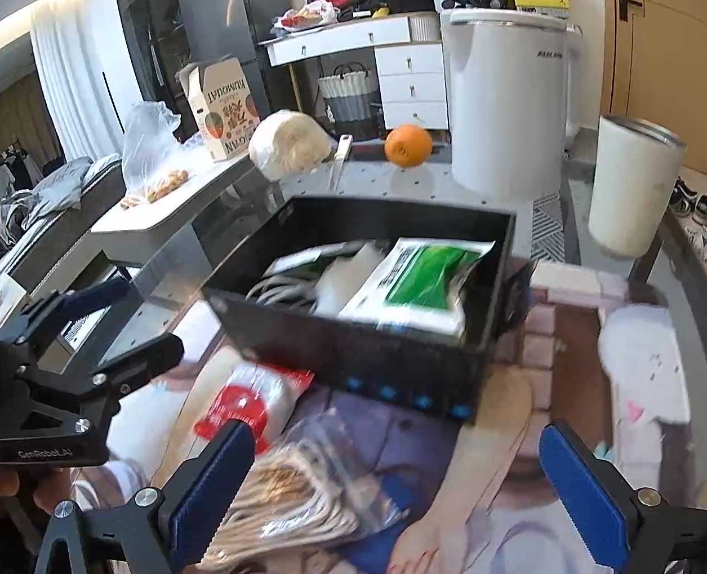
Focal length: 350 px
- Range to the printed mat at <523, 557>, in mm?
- around 117 mm
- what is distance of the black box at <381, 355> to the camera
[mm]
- around 167 mm
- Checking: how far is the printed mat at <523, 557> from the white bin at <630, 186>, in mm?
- around 285 mm
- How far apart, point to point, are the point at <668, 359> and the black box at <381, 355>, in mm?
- around 218 mm
